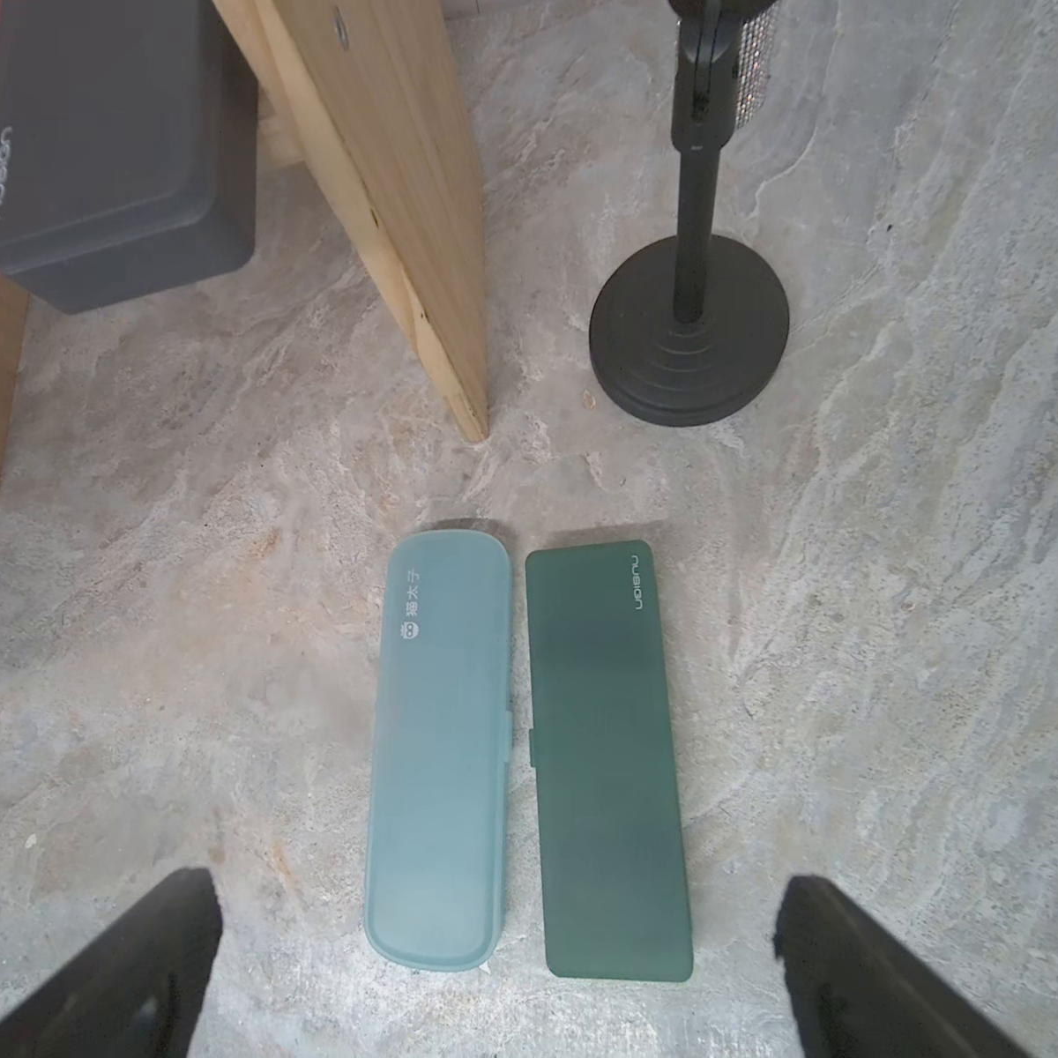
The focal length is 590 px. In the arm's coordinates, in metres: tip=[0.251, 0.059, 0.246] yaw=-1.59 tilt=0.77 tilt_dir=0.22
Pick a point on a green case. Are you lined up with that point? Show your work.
Green case: at (611, 843)
Where the gripper would land, going straight down: (594, 792)
Gap right in the image ≈ 0.007 m
Gap up in the image ≈ -0.023 m
Image right, in the arm's axes = (cos(yaw), sin(yaw)) = (cos(-1.59), sin(-1.59)) = (-0.019, -1.000)
Image up, in the arm's axes = (-sin(yaw), cos(yaw)) = (1.000, -0.019)
Move = gap right × image right + gap up × image up = 0.007 × (-0.019, -1.000) + (-0.023) × (1.000, -0.019) = (-0.023, -0.007) m
Goal = tip + move = (0.251, 0.059) + (-0.023, -0.007) = (0.228, 0.052) m
Length of the move = √((-0.023)² + (-0.007)²) = 0.024 m
Lined up (within 0.02 m)? 0.024 ≥ 0.02, so no
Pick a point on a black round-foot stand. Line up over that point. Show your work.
Black round-foot stand: at (681, 372)
Where the gripper would land, going straight down: (594, 792)
Gap right in the image ≈ 0.058 m
Gap up in the image ≈ 0.214 m
Image right, in the arm's axes = (cos(yaw), sin(yaw)) = (cos(-1.59), sin(-1.59)) = (-0.019, -1.000)
Image up, in the arm's axes = (-sin(yaw), cos(yaw)) = (1.000, -0.019)
Move = gap right × image right + gap up × image up = 0.058 × (-0.019, -1.000) + 0.214 × (1.000, -0.019) = (0.213, -0.062) m
Goal = tip + move = (0.251, 0.059) + (0.213, -0.062) = (0.464, -0.003) m
Length of the move = √(0.213² + (-0.062)²) = 0.222 m
Lined up before moving (within 0.02 m)? 0.222 ≥ 0.02, so no
